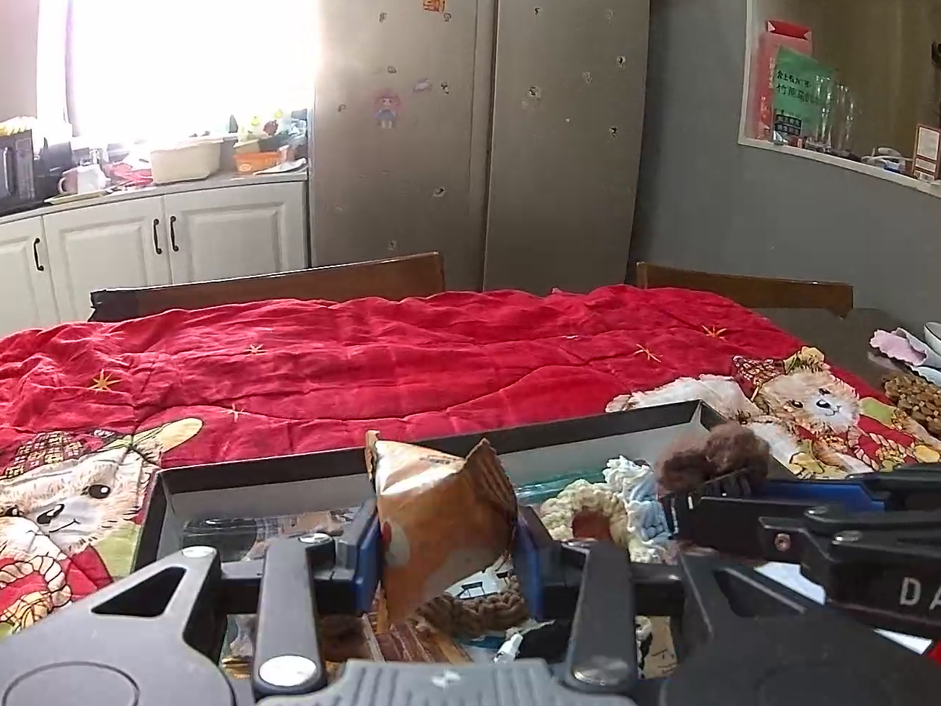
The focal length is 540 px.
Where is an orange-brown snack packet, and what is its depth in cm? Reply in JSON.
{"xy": [447, 512], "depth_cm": 12.8}
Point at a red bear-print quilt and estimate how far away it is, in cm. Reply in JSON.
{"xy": [14, 476], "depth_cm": 26.2}
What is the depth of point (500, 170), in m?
1.296
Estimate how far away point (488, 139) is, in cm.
125.2
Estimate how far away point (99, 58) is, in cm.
146.1
